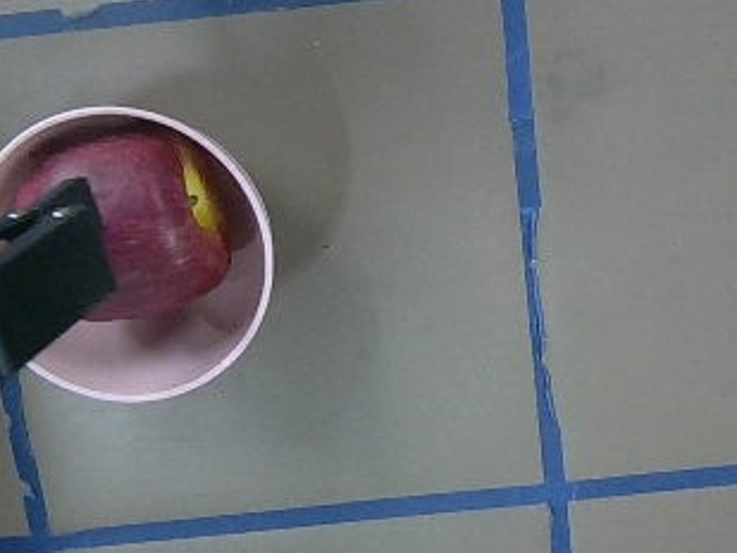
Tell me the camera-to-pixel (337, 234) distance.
roughly 0.494 m
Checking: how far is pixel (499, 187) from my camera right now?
roughly 0.480 m
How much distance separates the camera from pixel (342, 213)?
roughly 0.491 m
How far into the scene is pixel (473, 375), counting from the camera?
roughly 0.503 m
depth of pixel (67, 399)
roughly 0.527 m
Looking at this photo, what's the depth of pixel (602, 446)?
roughly 0.504 m
